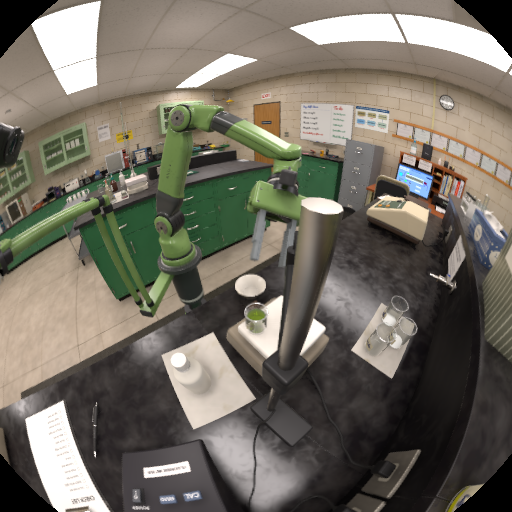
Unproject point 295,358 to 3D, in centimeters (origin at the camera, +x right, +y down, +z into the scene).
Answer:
(2.5, 6.5, 11.1)

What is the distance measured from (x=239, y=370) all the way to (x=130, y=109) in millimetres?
5442

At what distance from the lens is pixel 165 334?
0.425 meters

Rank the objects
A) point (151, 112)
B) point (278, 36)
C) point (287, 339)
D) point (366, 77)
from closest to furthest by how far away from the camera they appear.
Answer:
point (287, 339) → point (278, 36) → point (366, 77) → point (151, 112)

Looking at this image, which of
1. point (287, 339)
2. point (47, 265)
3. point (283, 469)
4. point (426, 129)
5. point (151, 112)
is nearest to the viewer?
point (287, 339)

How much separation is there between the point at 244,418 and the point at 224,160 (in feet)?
8.461

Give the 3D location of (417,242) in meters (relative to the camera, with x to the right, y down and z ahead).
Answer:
(0.752, -0.063, 0.687)

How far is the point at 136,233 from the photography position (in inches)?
56.75

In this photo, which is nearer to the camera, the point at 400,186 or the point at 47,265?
the point at 400,186

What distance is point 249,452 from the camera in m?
0.219

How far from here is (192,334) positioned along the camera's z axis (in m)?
0.431

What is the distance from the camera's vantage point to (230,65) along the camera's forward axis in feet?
7.667

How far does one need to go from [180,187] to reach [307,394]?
59.0cm

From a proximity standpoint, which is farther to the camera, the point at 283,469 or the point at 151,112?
the point at 151,112

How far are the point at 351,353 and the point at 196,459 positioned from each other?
0.387 meters

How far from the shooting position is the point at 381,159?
248.6cm

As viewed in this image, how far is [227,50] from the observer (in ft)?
5.573

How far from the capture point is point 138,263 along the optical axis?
156.7 cm

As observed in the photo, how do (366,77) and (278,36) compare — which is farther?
(366,77)

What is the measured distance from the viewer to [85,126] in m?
2.320

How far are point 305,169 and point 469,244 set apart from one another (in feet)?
10.956

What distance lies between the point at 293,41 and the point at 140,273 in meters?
3.400

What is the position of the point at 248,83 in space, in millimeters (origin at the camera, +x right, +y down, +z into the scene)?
(-196, -4517, 3689)
